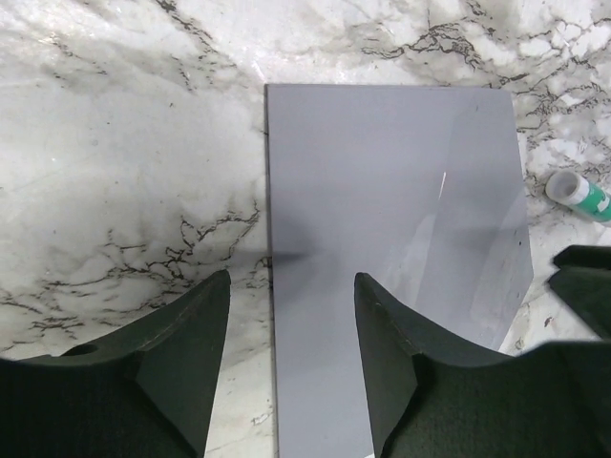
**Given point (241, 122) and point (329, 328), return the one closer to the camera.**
point (241, 122)

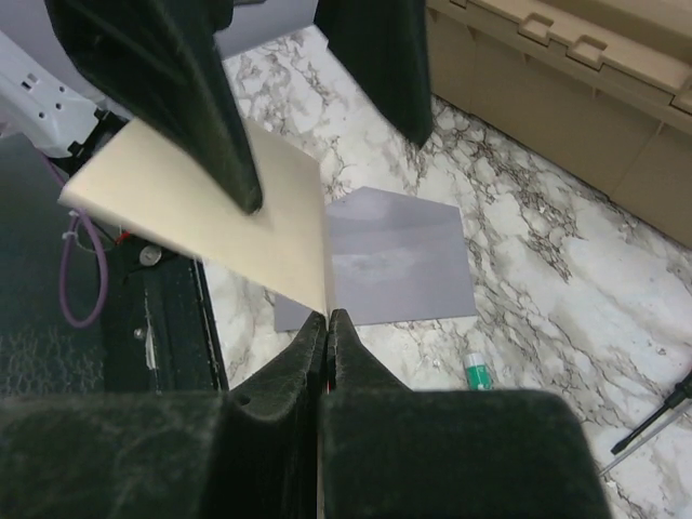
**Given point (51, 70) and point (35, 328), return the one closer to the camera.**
point (35, 328)

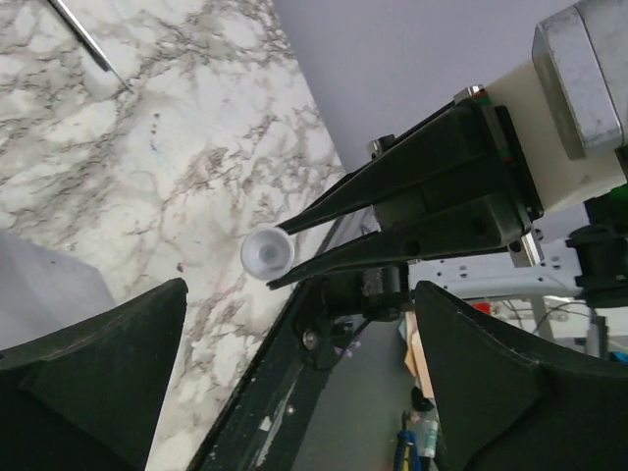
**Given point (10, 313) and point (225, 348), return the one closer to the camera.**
point (10, 313)

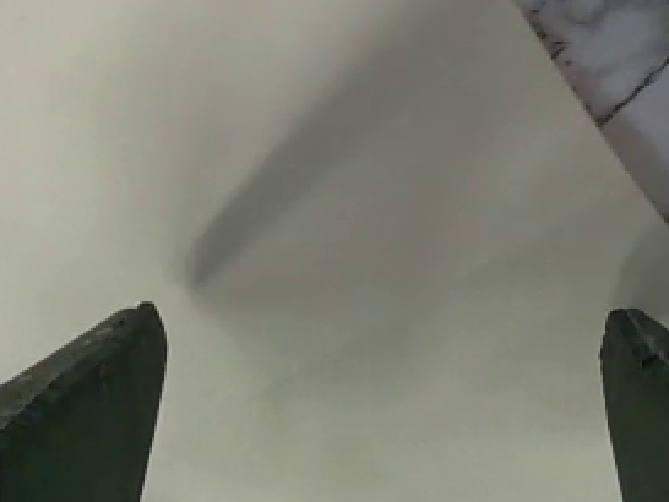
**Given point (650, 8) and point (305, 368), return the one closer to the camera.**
point (650, 8)

